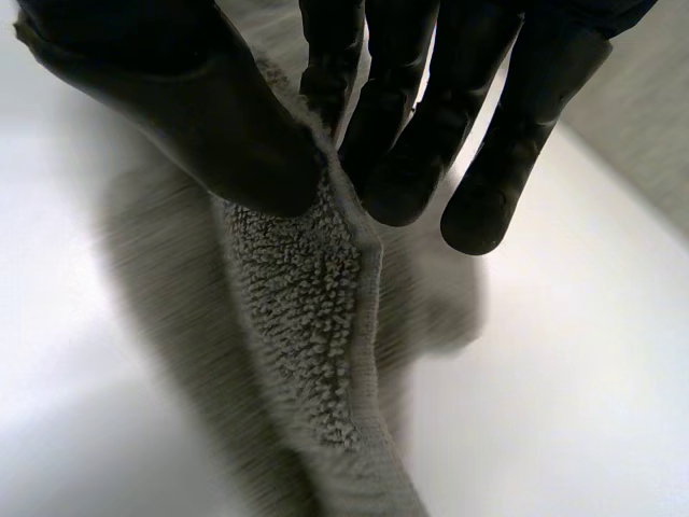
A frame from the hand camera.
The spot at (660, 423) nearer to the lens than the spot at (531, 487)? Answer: no
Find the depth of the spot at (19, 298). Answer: approximately 16.1cm
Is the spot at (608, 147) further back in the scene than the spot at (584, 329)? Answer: yes
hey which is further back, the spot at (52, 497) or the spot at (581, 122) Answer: the spot at (581, 122)
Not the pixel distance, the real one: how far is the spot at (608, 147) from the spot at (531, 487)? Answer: approximately 54.5cm
